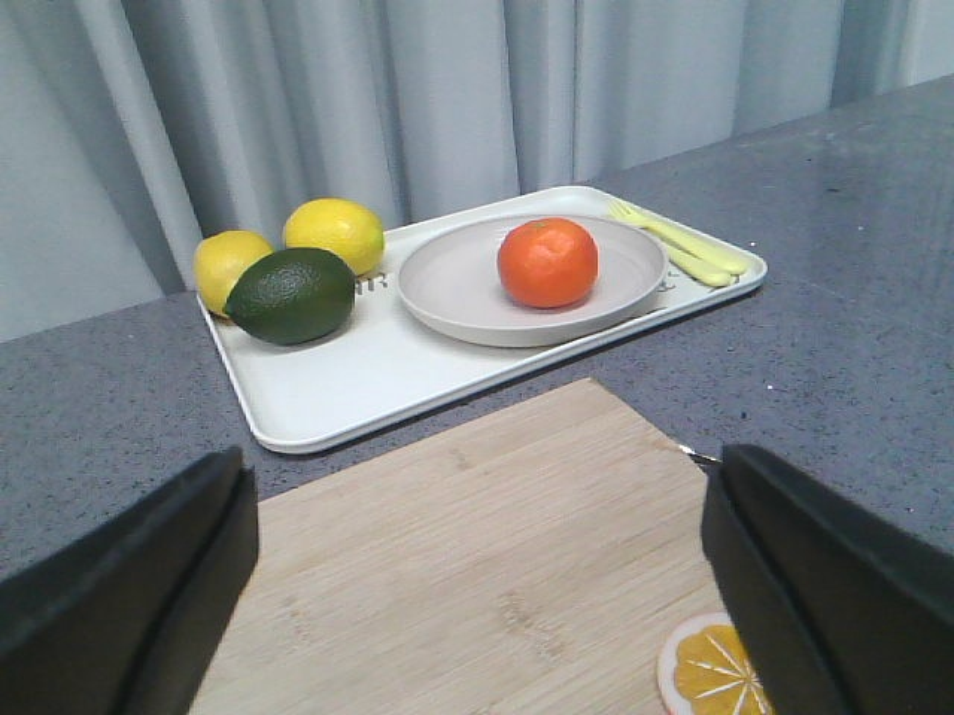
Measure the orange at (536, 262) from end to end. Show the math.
True size ≈ 6.9 cm
Endpoints: (497, 262), (596, 262)
Apparent size = 596 − 497 = 99 px
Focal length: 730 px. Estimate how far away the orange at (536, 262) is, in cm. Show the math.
Depth = focal length × true size ÷ apparent size = 730 × 6.9 ÷ 99 = 50.9 cm
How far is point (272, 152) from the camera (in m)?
0.650
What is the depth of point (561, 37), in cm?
70.7
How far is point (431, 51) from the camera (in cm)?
66.3
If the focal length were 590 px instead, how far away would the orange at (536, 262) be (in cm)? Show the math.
Depth = focal length × true size ÷ apparent size = 590 × 6.9 ÷ 99 = 41.1 cm
